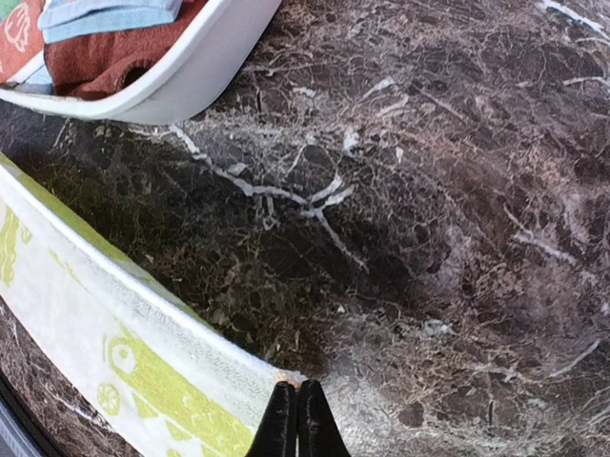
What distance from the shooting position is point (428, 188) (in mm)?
175

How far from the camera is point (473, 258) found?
16.4 cm

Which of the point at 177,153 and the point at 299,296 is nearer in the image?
the point at 299,296

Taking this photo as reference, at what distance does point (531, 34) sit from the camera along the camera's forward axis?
163mm

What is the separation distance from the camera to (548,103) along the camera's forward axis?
0.158 metres

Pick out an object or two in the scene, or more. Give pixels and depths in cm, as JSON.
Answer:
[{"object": "towel", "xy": [115, 343], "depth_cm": 22.3}]

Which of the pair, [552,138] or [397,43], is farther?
[397,43]

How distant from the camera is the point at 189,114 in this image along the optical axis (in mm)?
208

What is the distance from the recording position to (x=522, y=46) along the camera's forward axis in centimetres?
16.5

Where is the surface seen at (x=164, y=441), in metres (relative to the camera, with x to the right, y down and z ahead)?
(-0.102, 0.164, 0.201)

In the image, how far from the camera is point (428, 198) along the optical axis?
0.175 meters

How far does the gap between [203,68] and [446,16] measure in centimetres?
17.1

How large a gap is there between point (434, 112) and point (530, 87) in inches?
2.95

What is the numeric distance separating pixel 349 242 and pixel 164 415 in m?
0.185

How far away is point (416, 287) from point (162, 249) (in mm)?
169

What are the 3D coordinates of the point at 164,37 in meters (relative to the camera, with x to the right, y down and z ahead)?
(-0.083, -0.122, 0.171)

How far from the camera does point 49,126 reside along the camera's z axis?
0.926 ft
